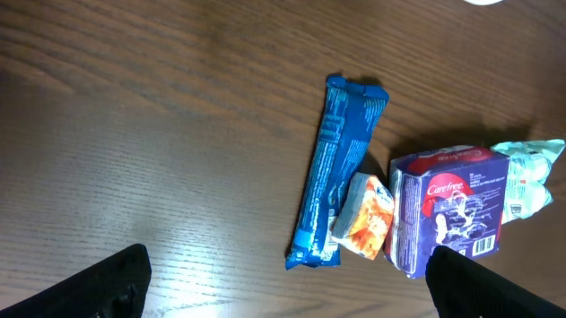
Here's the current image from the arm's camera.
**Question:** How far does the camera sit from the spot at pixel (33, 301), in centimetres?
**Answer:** I'd estimate 6.2 cm.

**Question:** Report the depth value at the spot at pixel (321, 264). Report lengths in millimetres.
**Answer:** About 299 mm.

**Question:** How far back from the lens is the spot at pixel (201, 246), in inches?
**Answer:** 11.2 in.

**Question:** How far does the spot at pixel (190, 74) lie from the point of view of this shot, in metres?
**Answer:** Around 0.248 m.

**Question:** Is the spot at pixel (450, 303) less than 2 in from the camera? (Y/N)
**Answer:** N

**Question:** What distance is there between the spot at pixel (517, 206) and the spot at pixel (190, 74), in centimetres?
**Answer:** Estimated: 40.6 cm.

